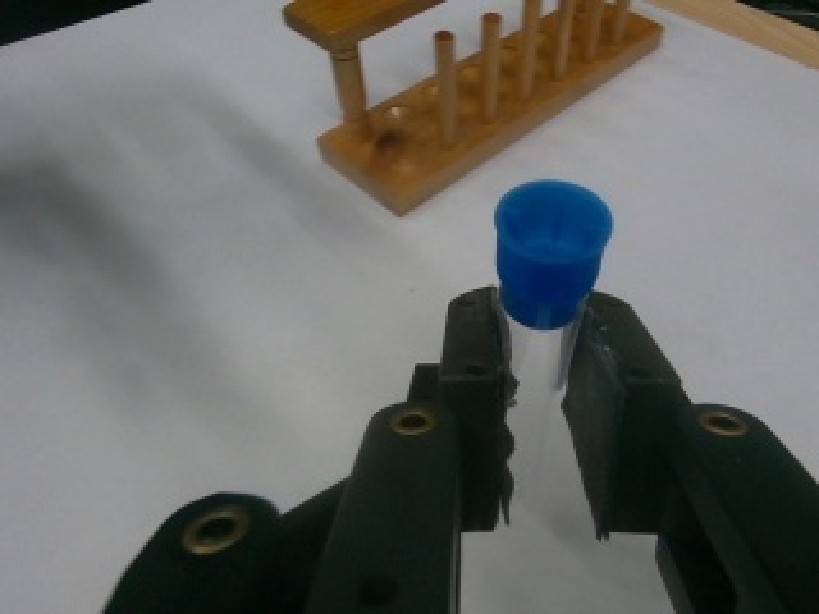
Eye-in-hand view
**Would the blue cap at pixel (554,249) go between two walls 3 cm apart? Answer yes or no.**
yes

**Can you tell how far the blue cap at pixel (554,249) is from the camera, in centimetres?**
6.7

